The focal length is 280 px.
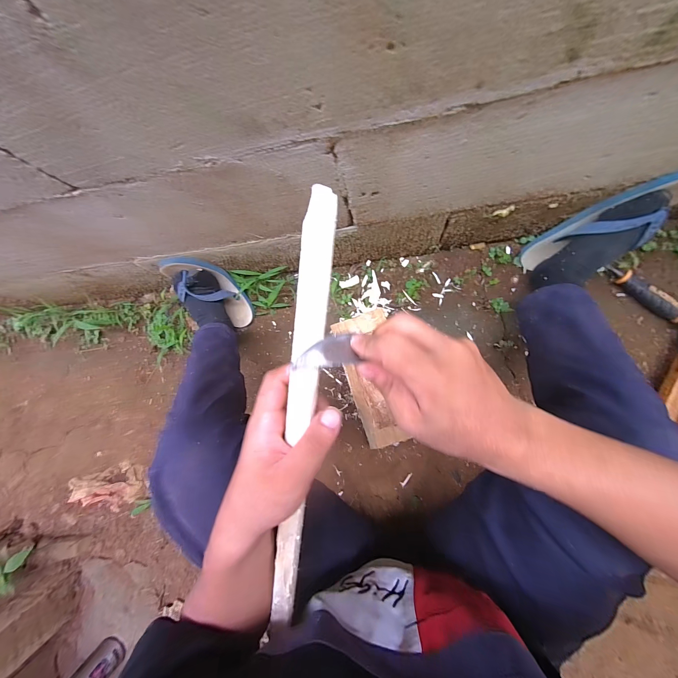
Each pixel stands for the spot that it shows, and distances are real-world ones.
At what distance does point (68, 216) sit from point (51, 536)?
0.85 meters

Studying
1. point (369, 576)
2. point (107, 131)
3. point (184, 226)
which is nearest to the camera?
point (107, 131)

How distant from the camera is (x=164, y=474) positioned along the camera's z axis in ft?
0.95

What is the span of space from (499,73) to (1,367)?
141.7cm

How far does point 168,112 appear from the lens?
23.7 cm

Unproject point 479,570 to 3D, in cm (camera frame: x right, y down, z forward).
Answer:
(16.1, 26.5, 32.5)

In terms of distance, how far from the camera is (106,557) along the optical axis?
748 millimetres

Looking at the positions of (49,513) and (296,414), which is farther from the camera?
(49,513)

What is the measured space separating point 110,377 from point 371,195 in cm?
90.3

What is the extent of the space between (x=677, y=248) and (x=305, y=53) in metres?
0.76

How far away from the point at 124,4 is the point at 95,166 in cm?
18.1

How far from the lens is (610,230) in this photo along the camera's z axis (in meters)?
0.45

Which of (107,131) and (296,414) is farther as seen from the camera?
(107,131)

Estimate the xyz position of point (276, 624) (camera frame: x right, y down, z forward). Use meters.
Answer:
(-0.063, 0.286, 0.286)

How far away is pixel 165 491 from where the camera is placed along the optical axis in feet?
0.96

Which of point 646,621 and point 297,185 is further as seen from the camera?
point 646,621

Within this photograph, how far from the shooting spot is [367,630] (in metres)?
0.27

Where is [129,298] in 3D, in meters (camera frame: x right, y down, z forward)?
(-0.590, -0.114, 0.799)

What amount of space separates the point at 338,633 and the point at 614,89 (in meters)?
0.55

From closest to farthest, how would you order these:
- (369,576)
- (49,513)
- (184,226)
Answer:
(369,576), (184,226), (49,513)

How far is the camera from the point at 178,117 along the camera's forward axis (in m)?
0.24

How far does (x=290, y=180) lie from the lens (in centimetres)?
34.3

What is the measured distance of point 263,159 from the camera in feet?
1.00
